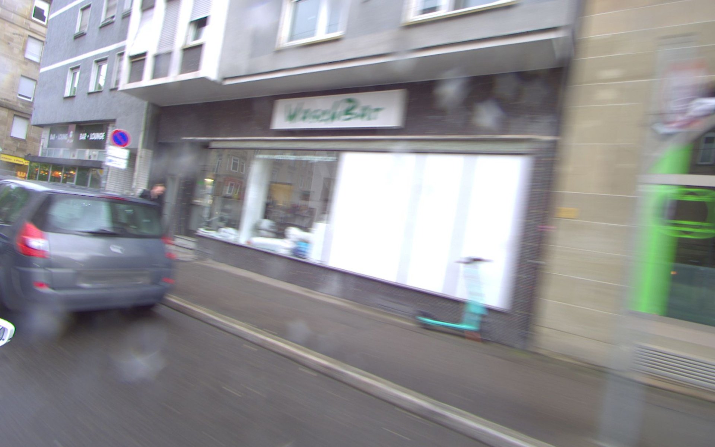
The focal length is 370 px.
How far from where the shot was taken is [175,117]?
39.2ft

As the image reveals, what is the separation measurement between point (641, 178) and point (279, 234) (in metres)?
9.07

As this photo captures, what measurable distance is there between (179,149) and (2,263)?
31.3 ft

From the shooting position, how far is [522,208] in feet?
18.5

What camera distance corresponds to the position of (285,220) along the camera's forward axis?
11.4 meters

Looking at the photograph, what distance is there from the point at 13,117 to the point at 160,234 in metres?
37.3

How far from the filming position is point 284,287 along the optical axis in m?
7.83

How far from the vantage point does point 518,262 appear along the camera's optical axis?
5.60 meters

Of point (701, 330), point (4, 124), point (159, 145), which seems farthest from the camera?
point (4, 124)

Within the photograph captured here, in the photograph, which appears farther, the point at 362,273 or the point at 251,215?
the point at 251,215

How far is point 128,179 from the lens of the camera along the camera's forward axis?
1415cm

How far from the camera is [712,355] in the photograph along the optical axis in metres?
4.33

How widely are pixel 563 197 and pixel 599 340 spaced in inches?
76.4

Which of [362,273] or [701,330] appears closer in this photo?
[701,330]

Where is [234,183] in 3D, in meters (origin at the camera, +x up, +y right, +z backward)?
(1.62, -4.18, -12.38)

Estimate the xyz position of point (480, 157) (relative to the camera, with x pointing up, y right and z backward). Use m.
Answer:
(1.21, 2.00, -6.08)

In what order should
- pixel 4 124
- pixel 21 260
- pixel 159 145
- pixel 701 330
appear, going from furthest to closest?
pixel 4 124, pixel 159 145, pixel 701 330, pixel 21 260

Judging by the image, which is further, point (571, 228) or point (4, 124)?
point (4, 124)

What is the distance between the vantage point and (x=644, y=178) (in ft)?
15.9

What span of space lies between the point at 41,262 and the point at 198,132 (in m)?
8.27

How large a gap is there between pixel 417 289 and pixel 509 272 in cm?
155

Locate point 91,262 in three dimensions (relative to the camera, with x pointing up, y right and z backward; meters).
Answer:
(-0.30, -2.89, -3.97)

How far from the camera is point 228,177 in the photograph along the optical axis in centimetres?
1251
